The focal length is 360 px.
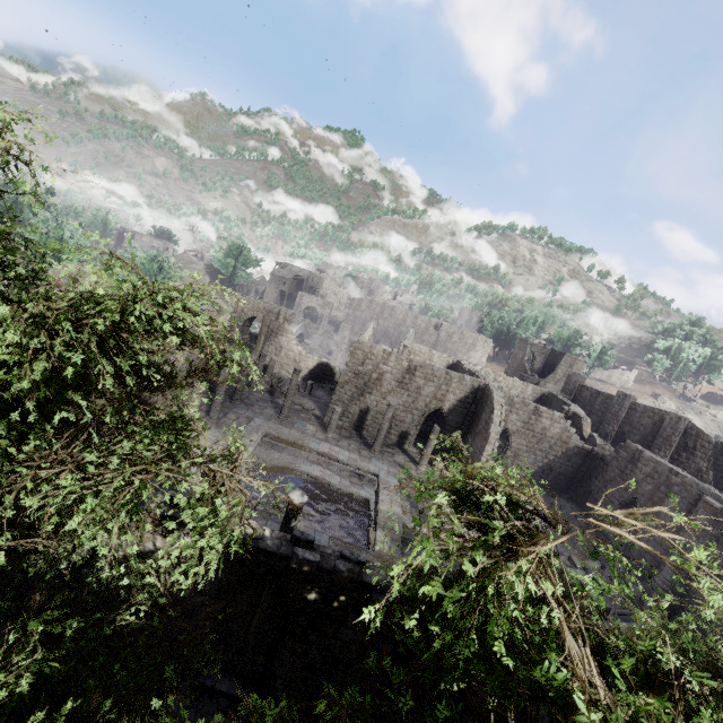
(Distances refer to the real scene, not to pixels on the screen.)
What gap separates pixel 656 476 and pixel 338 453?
19.1m

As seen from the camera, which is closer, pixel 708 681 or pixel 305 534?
pixel 708 681

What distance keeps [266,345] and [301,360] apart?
390 cm

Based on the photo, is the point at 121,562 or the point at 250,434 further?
the point at 250,434

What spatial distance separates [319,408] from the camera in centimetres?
2997

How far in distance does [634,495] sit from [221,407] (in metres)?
26.9

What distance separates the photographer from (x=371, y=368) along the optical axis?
27.4 meters

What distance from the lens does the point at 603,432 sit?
3422cm

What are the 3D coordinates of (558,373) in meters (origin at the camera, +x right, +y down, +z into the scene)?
(24.11, 1.45, 44.22)

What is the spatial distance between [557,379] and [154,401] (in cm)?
4320

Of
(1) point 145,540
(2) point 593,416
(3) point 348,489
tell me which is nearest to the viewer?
(1) point 145,540

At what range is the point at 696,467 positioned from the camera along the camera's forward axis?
28609 millimetres

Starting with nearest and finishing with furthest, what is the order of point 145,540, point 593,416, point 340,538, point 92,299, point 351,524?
point 92,299
point 145,540
point 340,538
point 351,524
point 593,416

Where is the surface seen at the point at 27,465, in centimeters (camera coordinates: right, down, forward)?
(-552, 173, 598)

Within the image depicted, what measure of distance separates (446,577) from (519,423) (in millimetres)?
25332

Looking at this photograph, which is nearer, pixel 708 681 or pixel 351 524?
pixel 708 681

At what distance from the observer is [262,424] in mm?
23188

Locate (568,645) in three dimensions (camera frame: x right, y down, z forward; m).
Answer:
(1.34, 1.83, 2.33)

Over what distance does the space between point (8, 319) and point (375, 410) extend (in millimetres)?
24809

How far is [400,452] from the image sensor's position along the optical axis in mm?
27359

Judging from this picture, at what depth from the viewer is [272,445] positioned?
73.3 feet

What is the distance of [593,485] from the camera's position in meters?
26.2

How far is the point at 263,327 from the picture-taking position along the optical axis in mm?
36031
